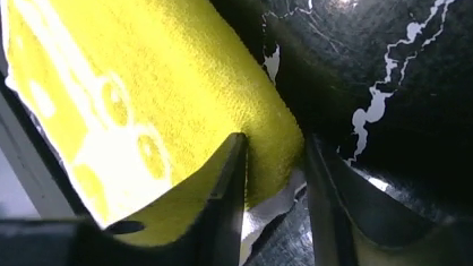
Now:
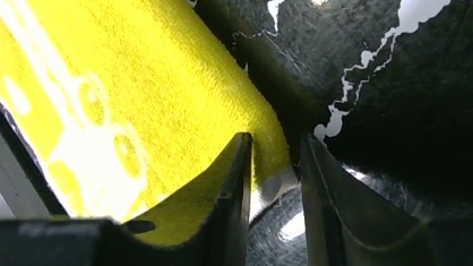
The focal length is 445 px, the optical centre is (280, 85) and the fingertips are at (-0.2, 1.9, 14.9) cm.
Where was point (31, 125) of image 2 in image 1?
[55, 127]
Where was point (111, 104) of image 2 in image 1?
[133, 104]
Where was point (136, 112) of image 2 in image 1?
[157, 112]
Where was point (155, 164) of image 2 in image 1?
[178, 165]
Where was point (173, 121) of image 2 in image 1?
[194, 121]
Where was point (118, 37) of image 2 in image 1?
[136, 35]
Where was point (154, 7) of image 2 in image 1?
[169, 2]
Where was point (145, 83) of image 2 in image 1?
[165, 81]
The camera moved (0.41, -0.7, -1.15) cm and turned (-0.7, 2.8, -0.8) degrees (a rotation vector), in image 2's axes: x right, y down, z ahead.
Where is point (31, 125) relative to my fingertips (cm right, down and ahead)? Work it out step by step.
In image 1: (55, 127)
Lens distortion: small
With the camera's turn undone = (55, 127) rotated by (0.7, -2.8, 0.8) degrees = (27, 119)
Disparity in y = 119 − 125 = -6 px, too small to triangulate
Depth ≈ 32.7 cm
Right of the camera ≈ -18.6 cm
Down from the camera ≈ 3.0 cm
Offset = (right, down, depth) − fingertips = (-18.6, 3.0, 32.7) − (-0.2, 1.9, 14.9) = (-18.4, 1.1, 17.8) cm
If I closed now, would that point be between the fingertips? no
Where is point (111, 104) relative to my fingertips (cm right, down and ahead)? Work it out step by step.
In image 1: (133, 104)
Lens distortion: small
With the camera's turn undone = (133, 104) rotated by (0.7, -2.8, 0.8) degrees = (108, 97)
Disparity in y = 97 − 104 = -7 px, too small to triangulate
Depth ≈ 22.6 cm
Right of the camera = (x − centre x) × depth ÷ focal length = (111 − 280) × 22.6 ÷ 445 = -8.6 cm
Down from the camera = (y − centre y) × depth ÷ focal length = (104 − 85) × 22.6 ÷ 445 = 1.0 cm
Offset = (right, down, depth) − fingertips = (-8.6, 1.0, 22.6) − (-0.2, 1.9, 14.9) = (-8.4, -0.9, 7.7) cm
If I closed now, would that point be between the fingertips? no
